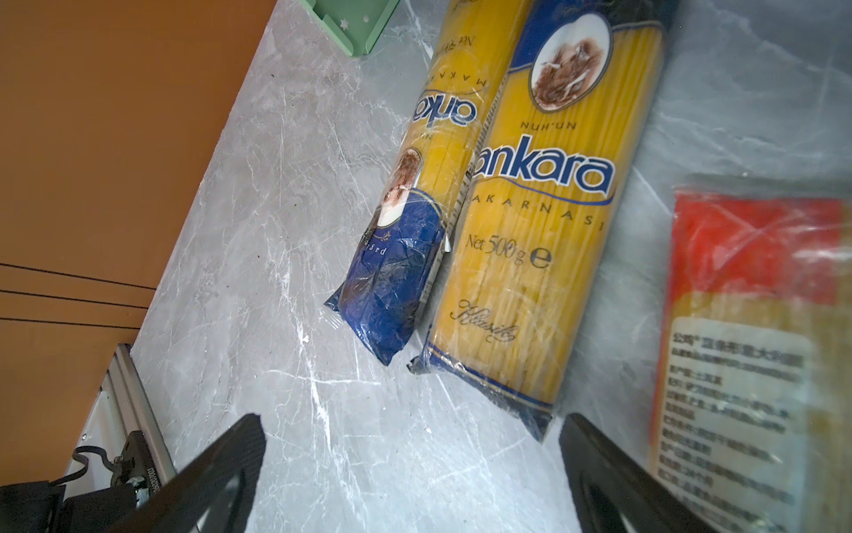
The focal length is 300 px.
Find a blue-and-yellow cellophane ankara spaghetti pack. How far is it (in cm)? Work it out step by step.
Position in the image: (587, 63)
Opposite edges: (473, 177), (611, 221)
Size in the image = sqrt((611 - 473)**2 + (221 - 177)**2) = 145 px
True size ~ 7.2 cm
Distance from the camera = focal length * true size / size in the image = 300 * 7.2 / 145 = 14.9 cm
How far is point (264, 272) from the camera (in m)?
0.330
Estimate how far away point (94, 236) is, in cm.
46.8
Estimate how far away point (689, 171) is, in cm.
14.4
